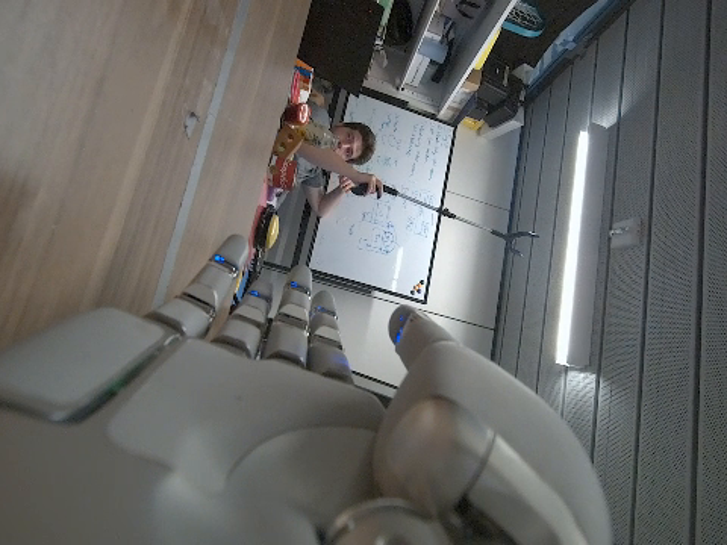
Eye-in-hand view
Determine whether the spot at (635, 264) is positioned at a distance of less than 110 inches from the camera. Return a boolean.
true
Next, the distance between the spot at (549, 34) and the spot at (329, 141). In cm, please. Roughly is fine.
approximately 196 centimetres
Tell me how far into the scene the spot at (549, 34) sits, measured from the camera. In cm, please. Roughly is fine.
approximately 221 centimetres
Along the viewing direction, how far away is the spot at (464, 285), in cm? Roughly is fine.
approximately 254 centimetres
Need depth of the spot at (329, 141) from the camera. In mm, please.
approximately 1116 millimetres
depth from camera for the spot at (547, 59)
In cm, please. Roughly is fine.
approximately 253 centimetres
